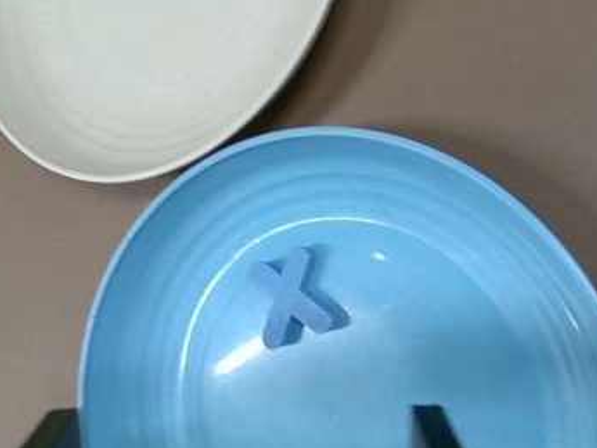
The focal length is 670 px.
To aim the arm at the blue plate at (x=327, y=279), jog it 0.024 m right and 0.017 m up.
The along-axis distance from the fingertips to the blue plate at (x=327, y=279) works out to 0.075 m.
